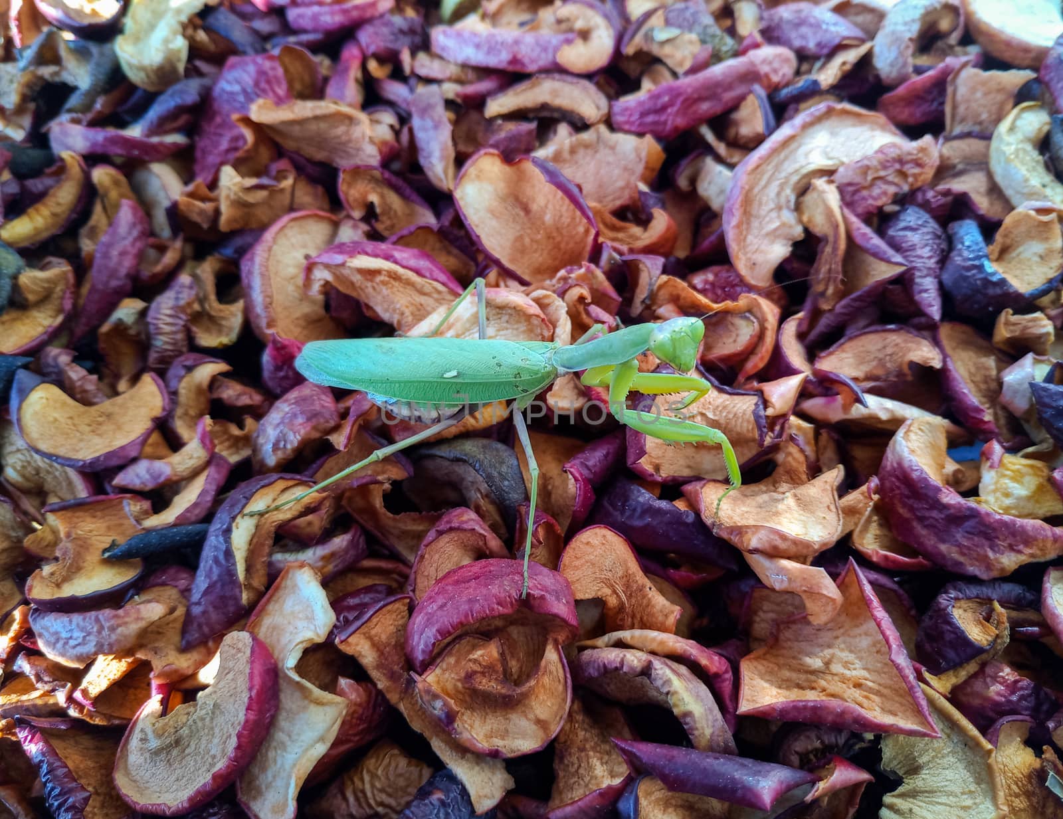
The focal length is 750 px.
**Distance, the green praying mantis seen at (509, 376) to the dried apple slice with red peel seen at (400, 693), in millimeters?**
53 millimeters

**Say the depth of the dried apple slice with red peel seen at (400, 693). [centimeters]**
The depth is 10.6 centimeters.

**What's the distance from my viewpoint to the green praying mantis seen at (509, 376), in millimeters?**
The depth is 129 millimeters.

